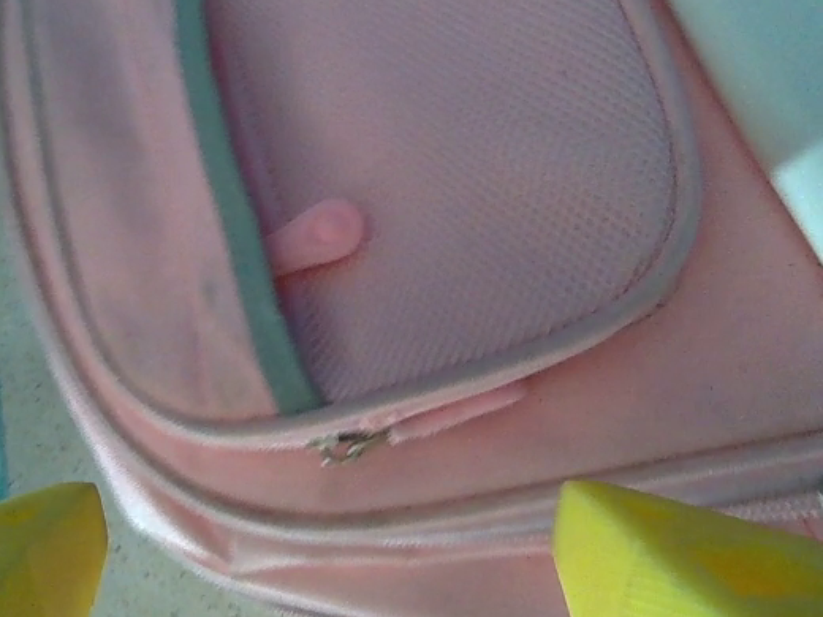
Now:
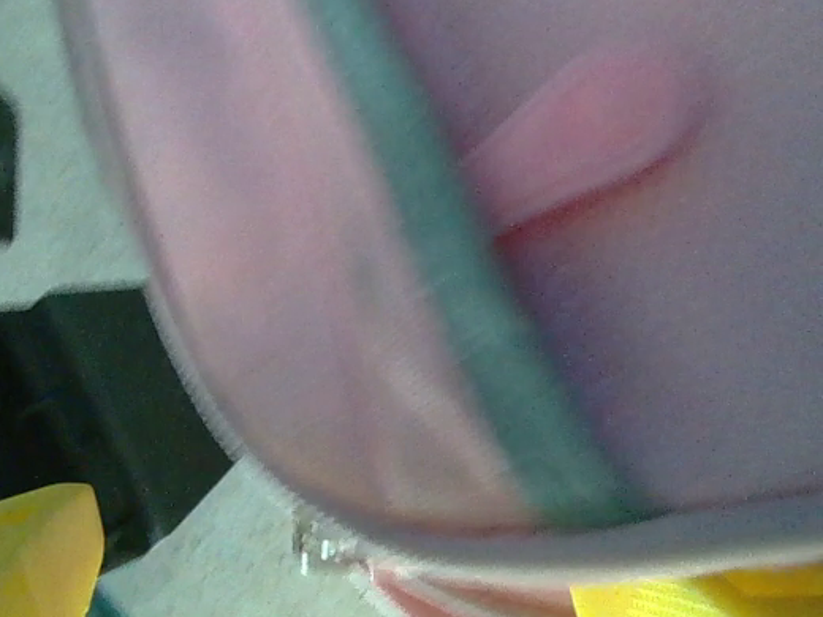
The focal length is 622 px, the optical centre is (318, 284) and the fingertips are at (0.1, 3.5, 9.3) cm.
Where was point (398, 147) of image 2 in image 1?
[235, 226]
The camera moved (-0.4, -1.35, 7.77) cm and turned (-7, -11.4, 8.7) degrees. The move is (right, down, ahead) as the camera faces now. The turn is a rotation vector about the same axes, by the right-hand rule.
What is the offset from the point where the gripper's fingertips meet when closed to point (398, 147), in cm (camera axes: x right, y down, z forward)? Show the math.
Match in image 1: (235, 226)
Lens distortion: small
With the camera's turn undone = (235, 226) rotated by (7, 11.4, -8.7) degrees = (345, 153)
Disparity in x = 345 - 398 = -53 px
Pixels from centre = 345 - 318 = 27 px
Depth = (focal length · move right - pixels from centre · move ahead) / disparity = (622 · (-0.4) - 27 · 7.77) / (-53) = (-248.8 - 209.79) / (-53) = -458.59 / (-53) = 8.7 cm
Right of the camera = (x - centre x) · depth / focal length = (398 - 318) · 8.7 / 622 = 1.1 cm
Down from the camera = (y - centre y) · depth / focal length = (147 - 284) · 8.7 / 622 = -1.9 cm
From the fingertips = (right, down, depth) - fingertips = (1.1, -1.9, 8.7) - (0.1, 3.5, 9.3) = (1.0, -5.4, -0.6) cm
Is that point where the fingertips would close? no
